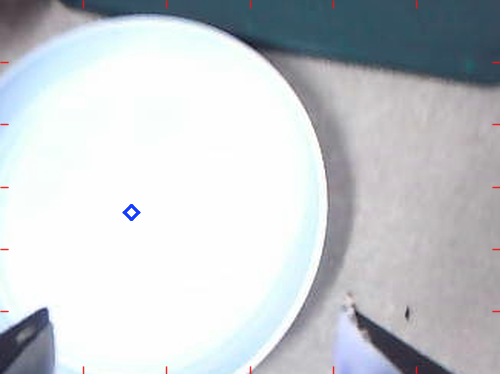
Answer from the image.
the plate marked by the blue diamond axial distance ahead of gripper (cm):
22.1
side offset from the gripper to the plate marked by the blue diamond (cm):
left by 3.4
